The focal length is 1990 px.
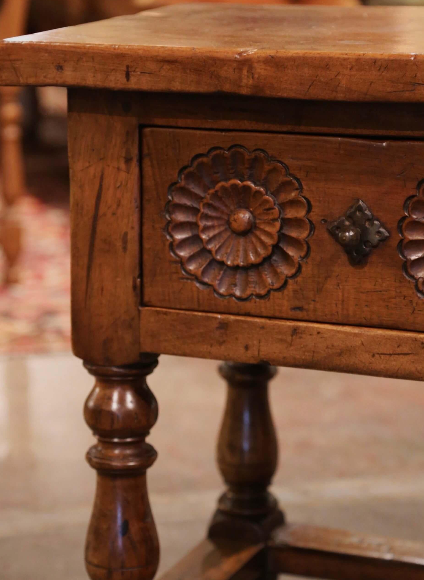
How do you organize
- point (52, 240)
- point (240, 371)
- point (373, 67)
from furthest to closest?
point (52, 240) > point (240, 371) > point (373, 67)

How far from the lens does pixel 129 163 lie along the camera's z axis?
73.9 inches

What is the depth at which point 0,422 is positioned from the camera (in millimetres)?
4299

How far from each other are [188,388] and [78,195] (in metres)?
2.76

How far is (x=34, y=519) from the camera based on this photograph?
136 inches

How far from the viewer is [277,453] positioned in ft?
9.24

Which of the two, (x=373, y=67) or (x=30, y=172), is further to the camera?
(x=30, y=172)

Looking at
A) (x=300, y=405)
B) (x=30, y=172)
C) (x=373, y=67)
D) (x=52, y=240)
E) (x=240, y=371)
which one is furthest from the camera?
(x=30, y=172)

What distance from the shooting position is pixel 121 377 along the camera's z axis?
78.9 inches

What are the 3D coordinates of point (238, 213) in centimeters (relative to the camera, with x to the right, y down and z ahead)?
(2, -7, 181)

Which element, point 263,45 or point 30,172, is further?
point 30,172

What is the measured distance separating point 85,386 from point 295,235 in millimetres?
2926

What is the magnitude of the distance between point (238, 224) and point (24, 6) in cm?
434

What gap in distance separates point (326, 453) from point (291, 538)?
1218mm

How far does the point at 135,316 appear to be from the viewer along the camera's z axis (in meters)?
1.93

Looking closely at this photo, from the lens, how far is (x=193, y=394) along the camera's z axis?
4600mm

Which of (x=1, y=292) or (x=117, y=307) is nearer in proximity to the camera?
(x=117, y=307)

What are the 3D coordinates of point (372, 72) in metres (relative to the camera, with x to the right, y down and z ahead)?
(0.13, -0.18, 1.65)

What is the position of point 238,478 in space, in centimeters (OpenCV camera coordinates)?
(4, 27, 280)

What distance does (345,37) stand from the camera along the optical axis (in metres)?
1.85

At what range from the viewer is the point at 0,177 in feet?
22.1

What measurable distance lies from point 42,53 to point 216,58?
19 cm

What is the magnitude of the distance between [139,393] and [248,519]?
792mm
